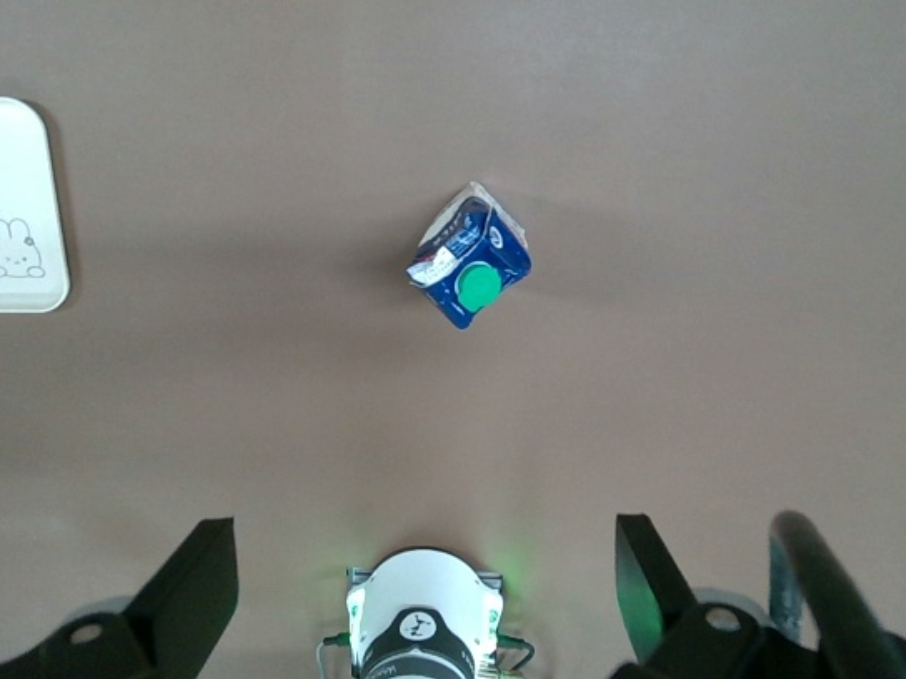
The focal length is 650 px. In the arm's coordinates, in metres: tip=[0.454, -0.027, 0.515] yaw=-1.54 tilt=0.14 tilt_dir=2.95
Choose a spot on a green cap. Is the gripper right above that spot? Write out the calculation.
Green cap: at (477, 282)
Where the gripper would land: (462, 263)
Gap right in the picture ~ 0.011 m
Gap up in the picture ~ -0.013 m
Picture right, in the arm's axes = (cos(yaw), sin(yaw)) = (cos(-1.54), sin(-1.54)) = (0.031, -1.000)
Picture up, in the arm's axes = (-sin(yaw), cos(yaw)) = (1.000, 0.031)
Move = gap right * picture right + gap up * picture up = 0.011 * (0.031, -1.000) + (-0.013) * (1.000, 0.031) = (-0.013, -0.011) m
Target = tip + move = (0.454, -0.027) + (-0.013, -0.011) = (0.441, -0.038) m
Distance to move = sqrt((-0.013)**2 + (-0.011)**2) = 0.017 m
Lined up (within 0.02 m)? 0.017 < 0.02, so yes
